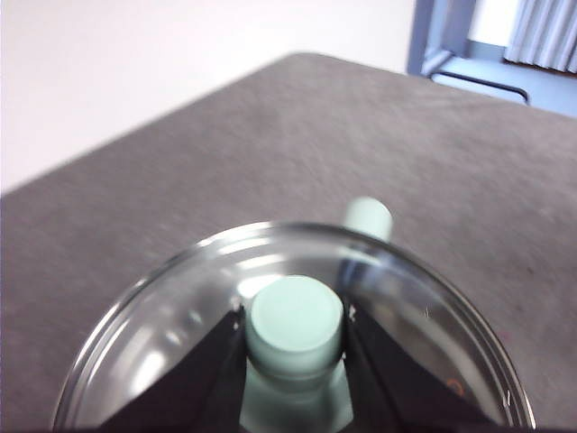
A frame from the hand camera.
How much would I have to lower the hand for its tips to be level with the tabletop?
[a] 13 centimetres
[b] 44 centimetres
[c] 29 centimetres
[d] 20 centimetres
d
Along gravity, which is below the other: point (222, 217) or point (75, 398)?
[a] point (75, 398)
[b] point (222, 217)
b
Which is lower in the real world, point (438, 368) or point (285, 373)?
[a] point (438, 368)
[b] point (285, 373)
a
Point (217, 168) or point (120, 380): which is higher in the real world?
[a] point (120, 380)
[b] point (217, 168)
a
